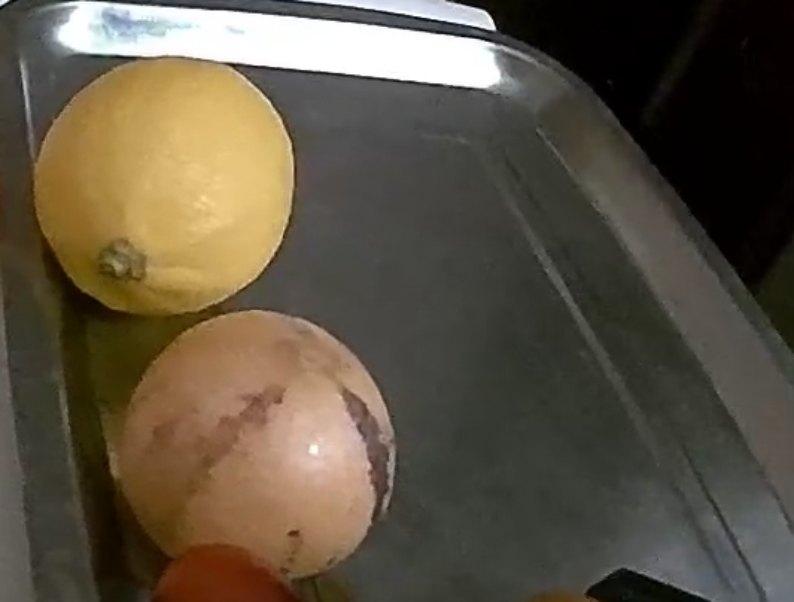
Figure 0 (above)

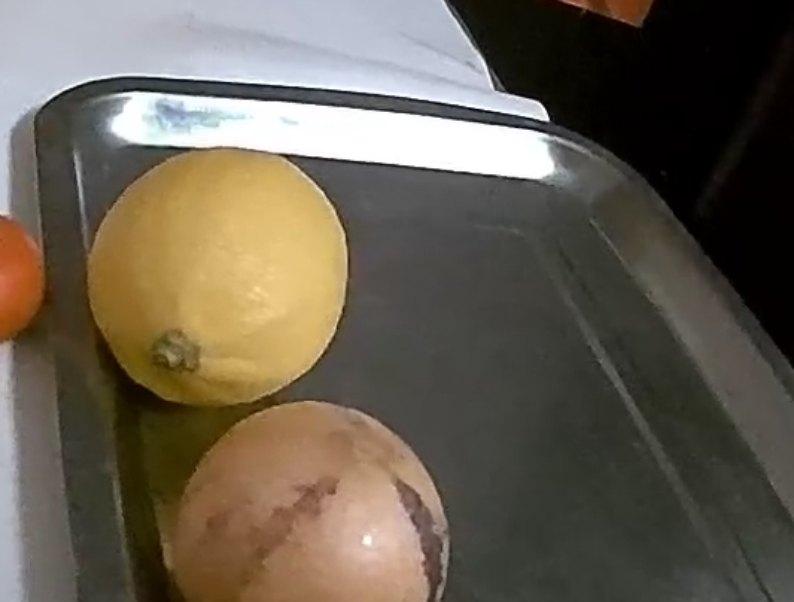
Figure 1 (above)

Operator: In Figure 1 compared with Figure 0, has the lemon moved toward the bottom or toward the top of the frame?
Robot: toward the bottom
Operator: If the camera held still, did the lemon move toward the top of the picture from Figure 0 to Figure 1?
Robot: no
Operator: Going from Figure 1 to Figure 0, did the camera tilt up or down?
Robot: down
